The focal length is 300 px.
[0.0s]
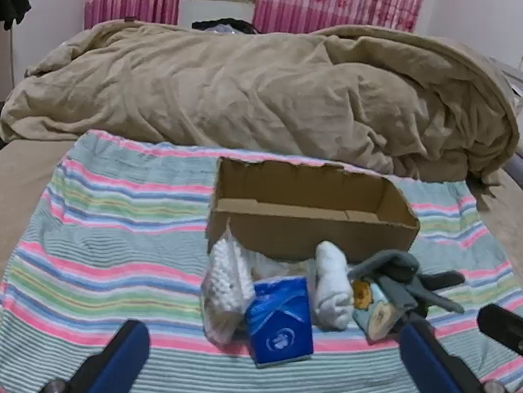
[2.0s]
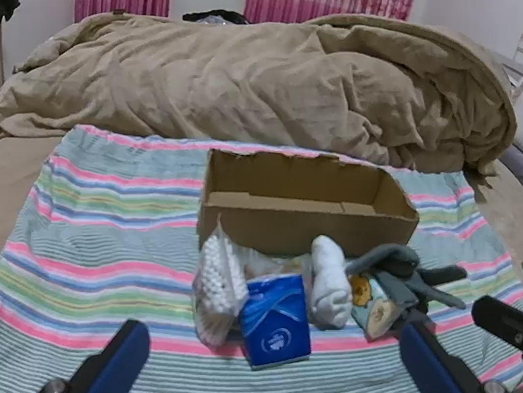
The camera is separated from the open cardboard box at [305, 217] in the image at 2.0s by 0.308 m.
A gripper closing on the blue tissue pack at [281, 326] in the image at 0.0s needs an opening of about 0.058 m.
